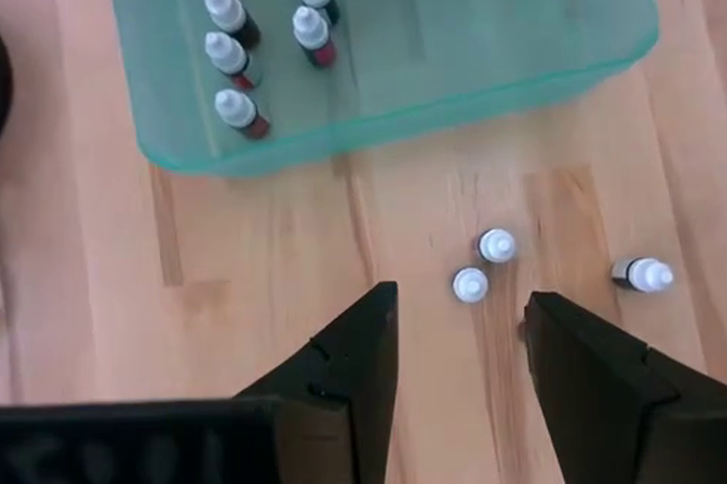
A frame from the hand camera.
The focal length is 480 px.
Increasing the gripper's distance from the teal bin at pixel (481, 33) requires a lateral move to the left.
The small white-capped bottle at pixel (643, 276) is placed, relative to the teal bin at pixel (481, 33), to the right in this shot.
For the small white-capped bottle versus the teal bin at pixel (481, 33) in the camera frame, the vertical direction is down.
